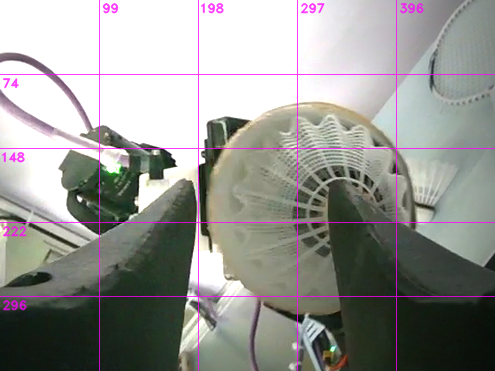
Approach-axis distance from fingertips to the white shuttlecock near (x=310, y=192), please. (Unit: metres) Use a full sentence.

Looking down the gripper's axis, the fingertips are behind the white shuttlecock near (x=310, y=192) by 0.011 metres.

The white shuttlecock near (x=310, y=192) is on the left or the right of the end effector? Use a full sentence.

Relative to my fingers, the white shuttlecock near (x=310, y=192) is on my right.

